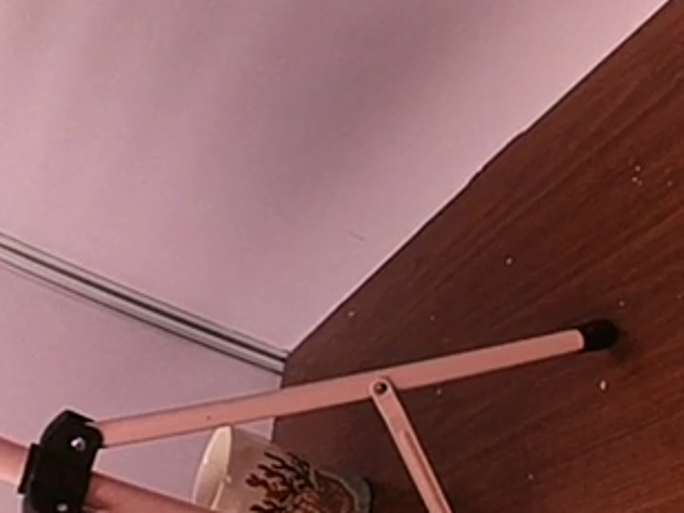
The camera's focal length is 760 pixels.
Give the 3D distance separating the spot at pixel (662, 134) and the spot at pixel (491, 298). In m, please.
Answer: It comes to 0.20 metres.
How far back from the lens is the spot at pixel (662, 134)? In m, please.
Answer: I'd say 0.47 metres.
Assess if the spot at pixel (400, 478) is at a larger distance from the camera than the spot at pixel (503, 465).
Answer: yes
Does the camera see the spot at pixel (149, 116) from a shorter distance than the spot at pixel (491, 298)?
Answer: no
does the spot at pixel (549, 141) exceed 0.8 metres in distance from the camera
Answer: no
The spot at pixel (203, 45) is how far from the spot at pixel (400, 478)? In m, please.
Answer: Close to 0.42 metres.
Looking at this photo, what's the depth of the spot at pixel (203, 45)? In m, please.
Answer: About 0.67 metres from the camera.
